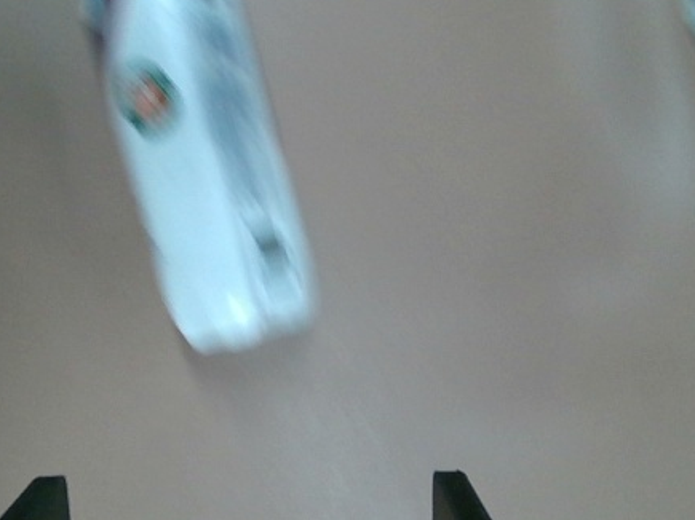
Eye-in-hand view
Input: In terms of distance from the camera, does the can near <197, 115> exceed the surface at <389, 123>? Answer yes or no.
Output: No.
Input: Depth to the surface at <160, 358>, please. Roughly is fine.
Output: From where the picture was taken, the surface at <160, 358> is about 33 cm away.
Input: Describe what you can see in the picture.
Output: A blurry, pale blue-white elongated object with a round green and orange-red mark lies on a plain greyish-beige surface, with two dark gripper tips at the bottom edge.
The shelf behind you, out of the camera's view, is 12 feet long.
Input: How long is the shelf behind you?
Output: 12 feet
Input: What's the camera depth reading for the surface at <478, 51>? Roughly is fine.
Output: The estimated depth of the surface at <478, 51> from the camera is 36 cm.
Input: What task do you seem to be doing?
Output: Probably reaching for the pale object
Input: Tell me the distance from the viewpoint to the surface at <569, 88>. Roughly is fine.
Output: From the lens, the surface at <569, 88> is about 37 cm away.
